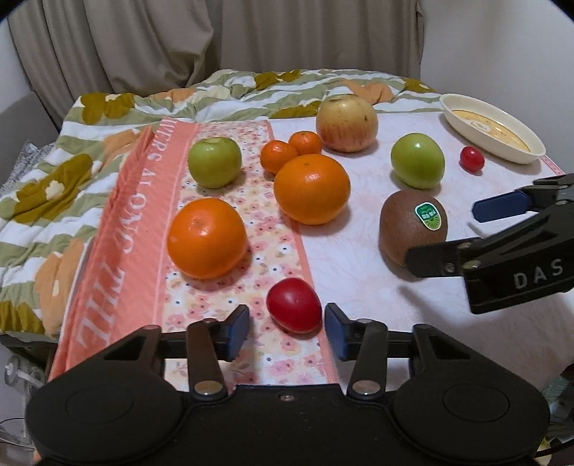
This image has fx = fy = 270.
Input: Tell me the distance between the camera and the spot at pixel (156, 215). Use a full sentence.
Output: The distance from the camera to the spot at pixel (156, 215) is 9.5 inches.
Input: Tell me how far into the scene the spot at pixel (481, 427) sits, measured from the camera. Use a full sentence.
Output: The spot at pixel (481, 427) lies at roughly 1.5 inches from the camera.
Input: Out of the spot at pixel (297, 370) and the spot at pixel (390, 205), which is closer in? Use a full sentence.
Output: Of the spot at pixel (297, 370) and the spot at pixel (390, 205), the lower depth value goes to the spot at pixel (297, 370).
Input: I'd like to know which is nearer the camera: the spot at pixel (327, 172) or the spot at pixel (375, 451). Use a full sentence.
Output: The spot at pixel (327, 172) and the spot at pixel (375, 451) differ in depth, and the closer of them is the spot at pixel (375, 451).
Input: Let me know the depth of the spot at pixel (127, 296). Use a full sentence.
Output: The spot at pixel (127, 296) has a depth from the camera of 7.1 inches.
